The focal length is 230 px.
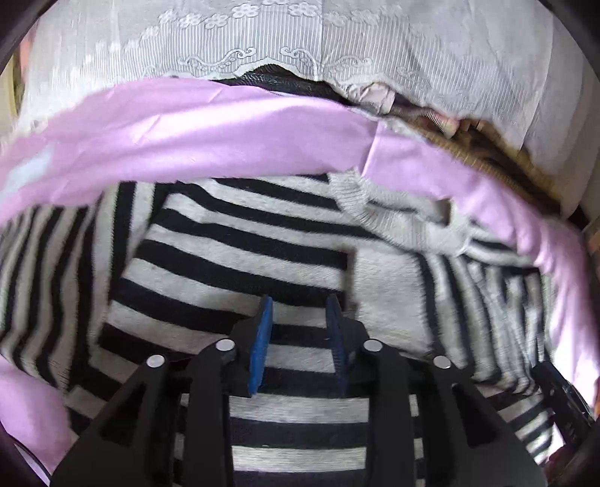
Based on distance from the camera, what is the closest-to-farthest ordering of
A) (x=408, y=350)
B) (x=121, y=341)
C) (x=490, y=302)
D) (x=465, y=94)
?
(x=121, y=341) → (x=408, y=350) → (x=490, y=302) → (x=465, y=94)

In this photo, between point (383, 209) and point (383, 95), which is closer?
point (383, 209)

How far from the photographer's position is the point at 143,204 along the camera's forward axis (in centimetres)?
13.2

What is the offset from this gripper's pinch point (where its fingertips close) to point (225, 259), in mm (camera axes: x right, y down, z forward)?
(-42, -27, 0)

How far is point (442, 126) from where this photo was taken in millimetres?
360

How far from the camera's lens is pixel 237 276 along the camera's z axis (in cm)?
12.6

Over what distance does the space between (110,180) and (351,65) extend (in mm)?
418

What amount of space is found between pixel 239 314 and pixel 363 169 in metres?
0.196

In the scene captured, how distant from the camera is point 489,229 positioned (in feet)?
0.706

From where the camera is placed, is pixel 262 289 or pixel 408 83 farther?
pixel 408 83

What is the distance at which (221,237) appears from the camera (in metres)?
0.139

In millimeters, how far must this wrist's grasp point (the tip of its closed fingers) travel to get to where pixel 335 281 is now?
27

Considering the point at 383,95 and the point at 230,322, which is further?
the point at 383,95

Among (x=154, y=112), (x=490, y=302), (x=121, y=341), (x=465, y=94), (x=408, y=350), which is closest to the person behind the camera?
(x=121, y=341)

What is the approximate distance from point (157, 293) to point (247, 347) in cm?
6.3

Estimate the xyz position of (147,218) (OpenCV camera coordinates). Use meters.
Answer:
(-0.100, -0.018, 0.130)

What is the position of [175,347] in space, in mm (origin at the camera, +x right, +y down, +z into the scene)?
(-61, 50, 95)

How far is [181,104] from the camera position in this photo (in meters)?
0.241

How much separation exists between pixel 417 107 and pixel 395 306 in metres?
0.416

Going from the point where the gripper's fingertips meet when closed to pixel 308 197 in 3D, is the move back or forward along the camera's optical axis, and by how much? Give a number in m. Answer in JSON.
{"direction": "forward", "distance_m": 0.056}

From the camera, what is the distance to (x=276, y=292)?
0.127m

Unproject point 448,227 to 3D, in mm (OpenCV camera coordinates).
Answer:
(151, -18, 199)

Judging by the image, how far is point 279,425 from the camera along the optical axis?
8.2 cm

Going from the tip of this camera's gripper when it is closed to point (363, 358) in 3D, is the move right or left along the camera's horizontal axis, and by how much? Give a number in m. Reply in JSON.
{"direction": "right", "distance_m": 0.024}

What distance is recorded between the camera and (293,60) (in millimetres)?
347

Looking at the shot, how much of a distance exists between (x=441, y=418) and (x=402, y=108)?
49.4cm

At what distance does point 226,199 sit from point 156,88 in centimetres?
30.8
